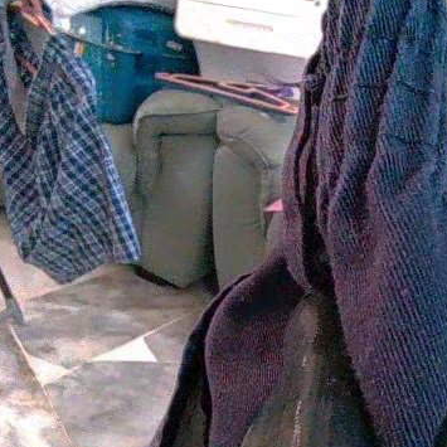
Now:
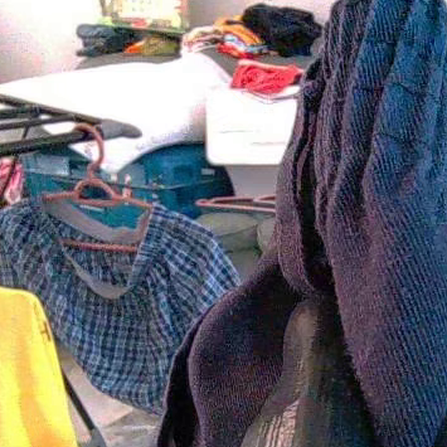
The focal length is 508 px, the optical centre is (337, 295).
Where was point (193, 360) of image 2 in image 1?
on the gripper
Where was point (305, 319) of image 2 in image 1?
on the gripper
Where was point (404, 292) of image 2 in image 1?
moved
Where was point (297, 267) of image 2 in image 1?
on the gripper
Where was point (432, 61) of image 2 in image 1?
on the gripper
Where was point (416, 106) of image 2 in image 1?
on the gripper
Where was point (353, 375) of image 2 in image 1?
on the gripper
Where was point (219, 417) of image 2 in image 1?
on the gripper
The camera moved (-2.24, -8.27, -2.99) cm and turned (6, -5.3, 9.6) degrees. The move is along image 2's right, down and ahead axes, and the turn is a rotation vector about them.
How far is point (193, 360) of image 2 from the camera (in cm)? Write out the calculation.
Match in image 1: it moves with the camera, so can't triangulate
Depth ~ 10.4 cm
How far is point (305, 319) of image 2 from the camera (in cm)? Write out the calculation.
Match in image 1: it moves with the camera, so can't triangulate
Depth ~ 7.4 cm
